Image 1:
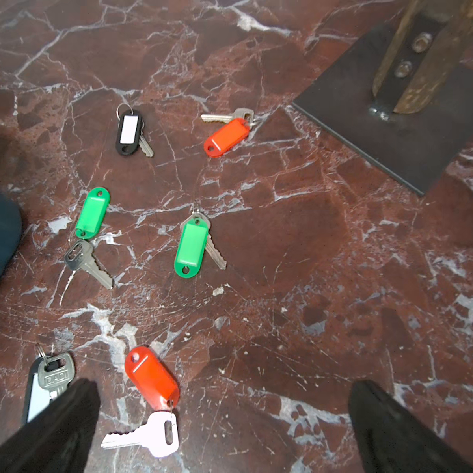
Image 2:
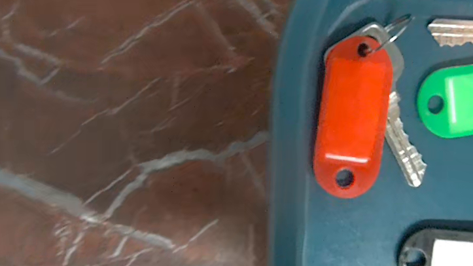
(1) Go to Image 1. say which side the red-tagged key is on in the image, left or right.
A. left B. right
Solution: A
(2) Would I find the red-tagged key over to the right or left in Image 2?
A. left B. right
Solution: B
